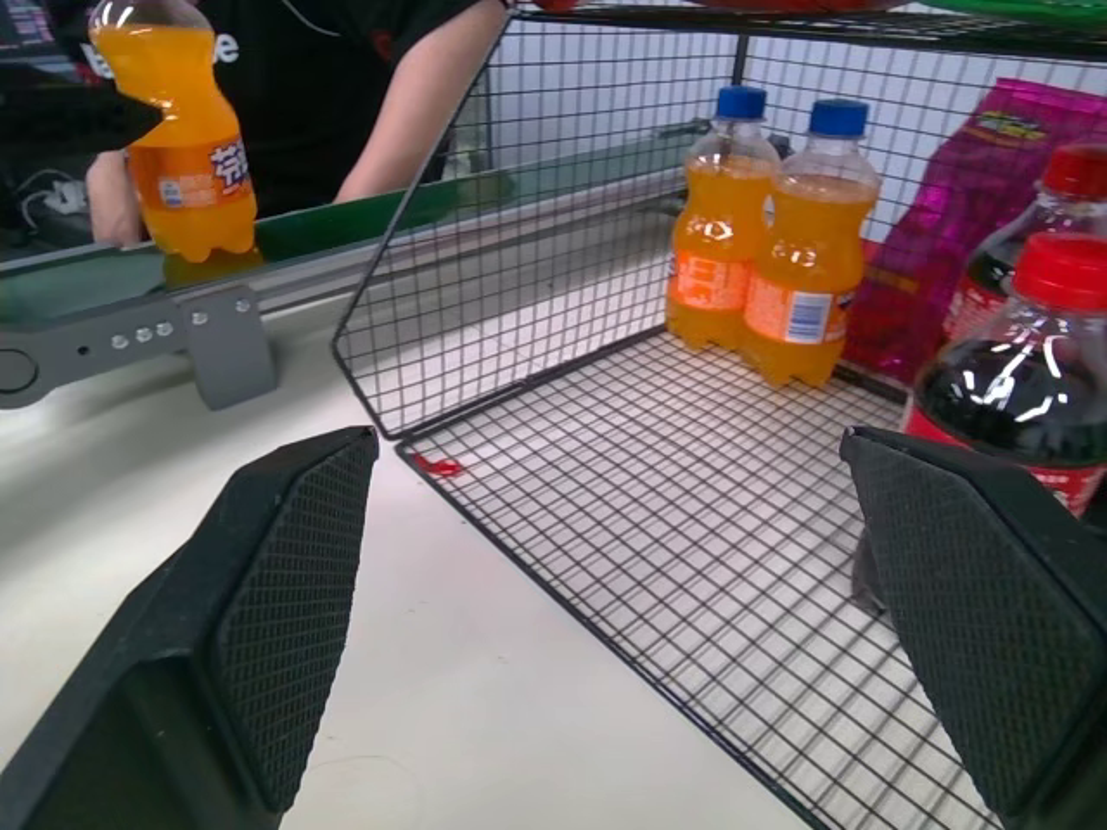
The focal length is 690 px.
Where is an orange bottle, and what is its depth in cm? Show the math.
Position in the image: (732, 163)
Opposite edges: (696, 345), (748, 86)
Apparent size = √((748 - 696)² + (345 - 86)²) = 264 px
Actual size ≈ 15.7 cm
Depth = focal length · actual size / apparent size = 690 · 15.7 / 264 = 41.0 cm
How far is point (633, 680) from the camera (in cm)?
25.2
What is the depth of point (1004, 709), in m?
0.067
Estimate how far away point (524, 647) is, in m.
0.263
